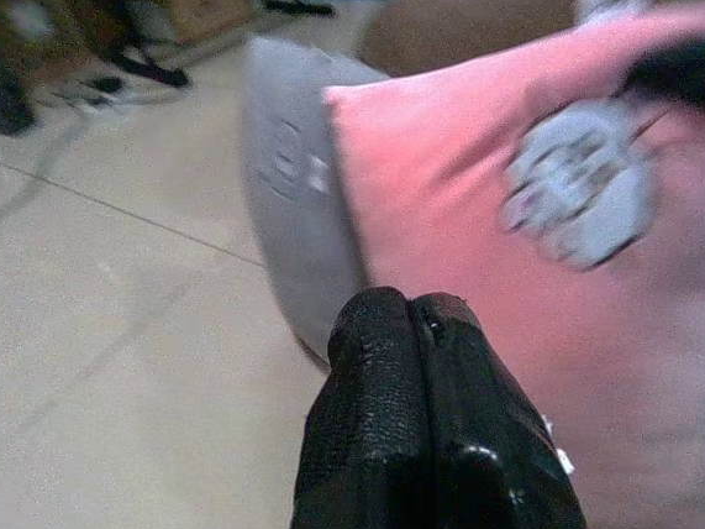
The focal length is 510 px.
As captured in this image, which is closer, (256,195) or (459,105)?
(459,105)

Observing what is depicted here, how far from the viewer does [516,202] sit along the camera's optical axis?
1.049 feet

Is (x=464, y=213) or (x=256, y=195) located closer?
(x=464, y=213)

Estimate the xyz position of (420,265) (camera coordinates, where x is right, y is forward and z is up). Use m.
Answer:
(0.049, 0.359, -0.001)

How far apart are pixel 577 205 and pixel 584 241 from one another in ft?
0.07

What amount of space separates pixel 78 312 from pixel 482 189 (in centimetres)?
78.3

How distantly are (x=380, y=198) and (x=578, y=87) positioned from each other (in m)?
0.15

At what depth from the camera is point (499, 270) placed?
1.088ft

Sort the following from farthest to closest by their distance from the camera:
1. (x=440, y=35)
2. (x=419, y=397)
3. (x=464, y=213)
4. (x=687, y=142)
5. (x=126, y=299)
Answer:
(x=126, y=299)
(x=440, y=35)
(x=464, y=213)
(x=687, y=142)
(x=419, y=397)

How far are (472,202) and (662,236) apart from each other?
113 millimetres

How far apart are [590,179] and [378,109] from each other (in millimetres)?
159

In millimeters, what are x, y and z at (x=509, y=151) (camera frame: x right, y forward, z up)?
(100, 319, 72)

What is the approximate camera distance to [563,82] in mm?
297

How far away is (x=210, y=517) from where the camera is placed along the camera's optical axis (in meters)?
0.58

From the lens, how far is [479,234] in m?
0.34

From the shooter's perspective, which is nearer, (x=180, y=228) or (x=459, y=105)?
(x=459, y=105)

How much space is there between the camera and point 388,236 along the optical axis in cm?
37.0

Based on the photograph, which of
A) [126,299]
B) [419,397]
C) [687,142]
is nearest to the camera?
[419,397]

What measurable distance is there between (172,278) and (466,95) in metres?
0.69

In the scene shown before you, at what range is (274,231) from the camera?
51.5cm

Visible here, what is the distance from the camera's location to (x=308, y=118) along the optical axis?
43.7cm

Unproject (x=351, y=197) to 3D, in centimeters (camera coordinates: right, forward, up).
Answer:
(0.0, 38.6, 5.1)

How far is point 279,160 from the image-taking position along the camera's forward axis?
0.47 metres
